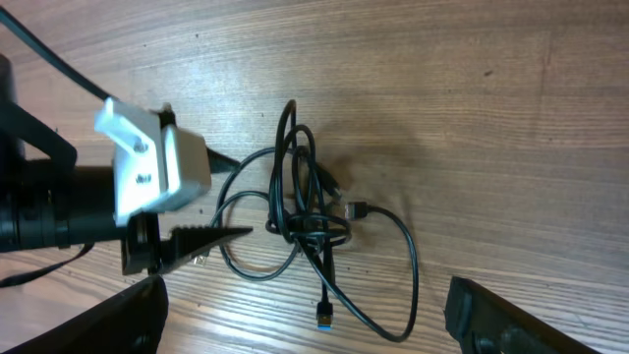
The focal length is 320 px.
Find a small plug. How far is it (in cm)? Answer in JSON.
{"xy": [324, 306], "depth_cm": 28.7}
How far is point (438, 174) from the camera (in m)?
0.316
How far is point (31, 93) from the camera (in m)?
0.510
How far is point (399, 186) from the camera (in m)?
0.330
